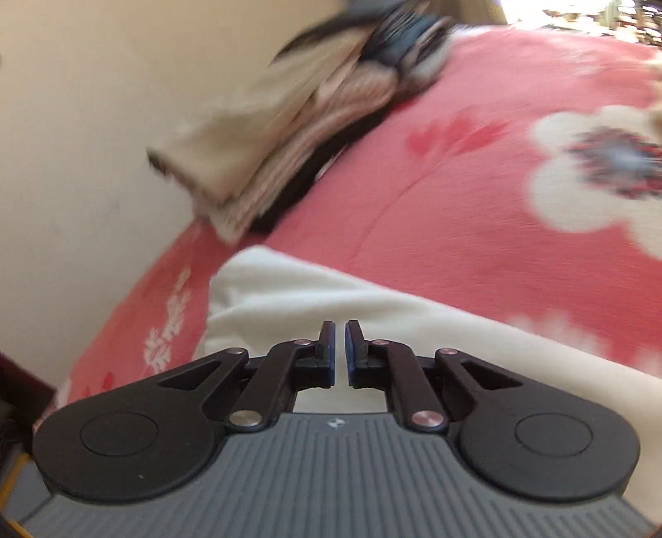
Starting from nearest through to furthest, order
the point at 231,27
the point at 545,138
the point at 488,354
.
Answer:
the point at 488,354 < the point at 545,138 < the point at 231,27

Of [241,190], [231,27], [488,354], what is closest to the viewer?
[488,354]

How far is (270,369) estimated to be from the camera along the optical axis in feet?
0.255

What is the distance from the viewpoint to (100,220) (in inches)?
33.06

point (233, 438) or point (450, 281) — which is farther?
point (450, 281)

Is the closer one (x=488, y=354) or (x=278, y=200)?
(x=488, y=354)

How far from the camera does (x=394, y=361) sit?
0.273ft

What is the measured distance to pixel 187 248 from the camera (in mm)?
425

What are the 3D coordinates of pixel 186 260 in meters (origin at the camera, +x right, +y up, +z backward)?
(-0.213, 0.003, -0.403)

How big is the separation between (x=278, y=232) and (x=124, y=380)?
280mm

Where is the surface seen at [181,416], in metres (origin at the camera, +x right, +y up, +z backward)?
(-0.034, -0.033, -0.055)

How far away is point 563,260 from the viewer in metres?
0.167

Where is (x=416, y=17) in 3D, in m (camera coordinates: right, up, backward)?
(0.137, 0.420, -0.394)

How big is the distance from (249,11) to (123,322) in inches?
50.74

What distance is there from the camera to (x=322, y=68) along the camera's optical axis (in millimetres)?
328

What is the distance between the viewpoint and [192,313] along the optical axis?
318 mm

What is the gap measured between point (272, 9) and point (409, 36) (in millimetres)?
1066

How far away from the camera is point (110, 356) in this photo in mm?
364

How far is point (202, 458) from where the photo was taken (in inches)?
1.74

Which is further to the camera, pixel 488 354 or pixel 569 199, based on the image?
pixel 569 199

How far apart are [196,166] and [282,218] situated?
0.397 ft

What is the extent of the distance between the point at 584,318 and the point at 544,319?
0.027 metres

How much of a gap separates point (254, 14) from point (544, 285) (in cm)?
143.0
